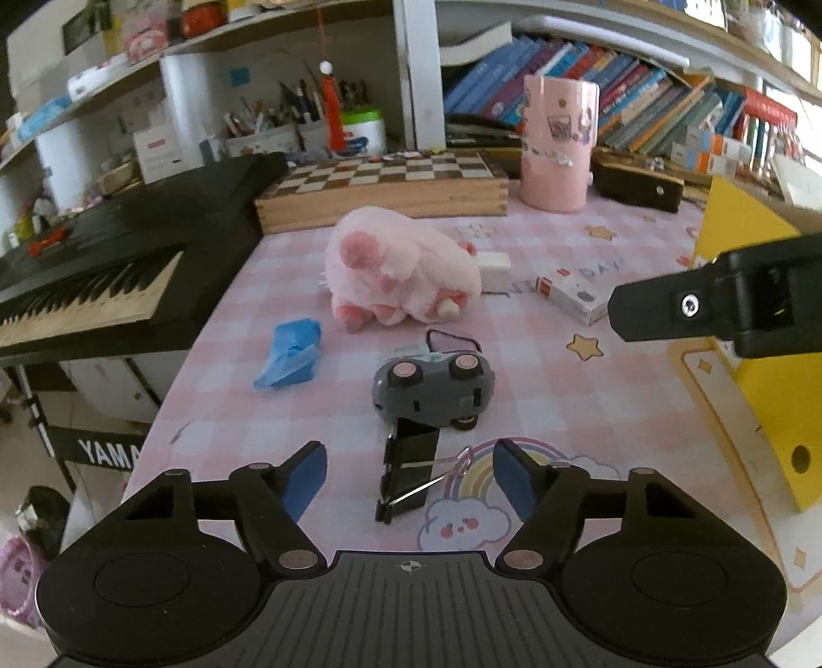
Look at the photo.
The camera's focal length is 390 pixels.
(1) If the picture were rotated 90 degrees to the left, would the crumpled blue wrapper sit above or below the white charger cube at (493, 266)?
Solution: Below
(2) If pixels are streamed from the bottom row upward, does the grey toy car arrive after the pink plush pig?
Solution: No
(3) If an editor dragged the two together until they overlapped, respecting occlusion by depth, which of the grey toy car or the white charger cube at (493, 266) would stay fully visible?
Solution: The grey toy car
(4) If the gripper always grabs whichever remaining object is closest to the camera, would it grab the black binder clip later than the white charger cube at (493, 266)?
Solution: No
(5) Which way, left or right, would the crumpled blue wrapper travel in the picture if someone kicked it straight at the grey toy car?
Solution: Right
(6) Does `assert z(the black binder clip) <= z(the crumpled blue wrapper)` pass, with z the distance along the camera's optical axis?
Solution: Yes
